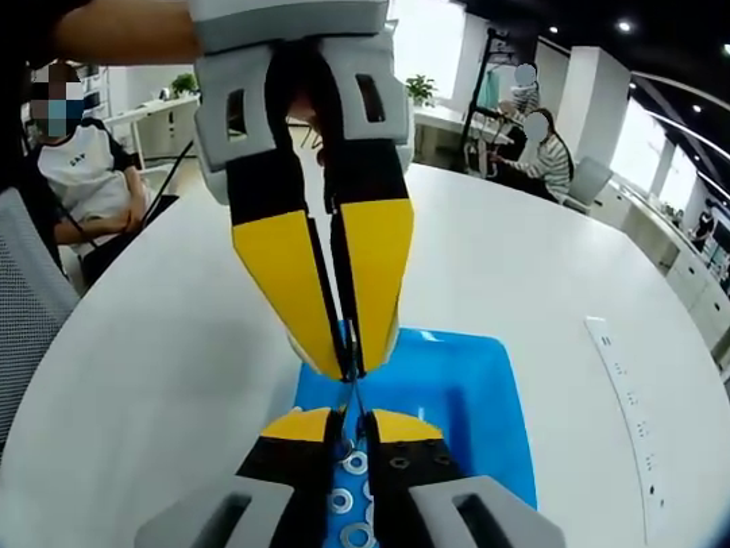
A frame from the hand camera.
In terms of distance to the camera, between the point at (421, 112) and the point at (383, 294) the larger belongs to the point at (421, 112).
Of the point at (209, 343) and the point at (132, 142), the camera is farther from the point at (132, 142).
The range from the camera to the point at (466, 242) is 14.4 inches.
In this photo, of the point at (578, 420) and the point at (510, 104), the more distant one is the point at (510, 104).
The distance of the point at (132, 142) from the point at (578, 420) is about 131.9 inches.
